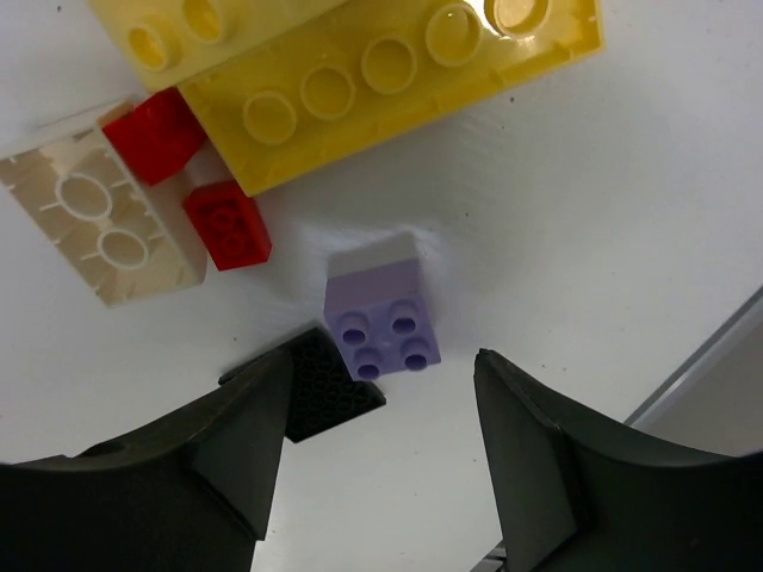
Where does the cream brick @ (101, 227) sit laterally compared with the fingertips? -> 0.072 meters to the left or so.
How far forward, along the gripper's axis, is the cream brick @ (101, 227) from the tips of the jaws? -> 0.011 meters ahead.
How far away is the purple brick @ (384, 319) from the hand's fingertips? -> The fingertips are 0.014 meters from the purple brick @ (384, 319).
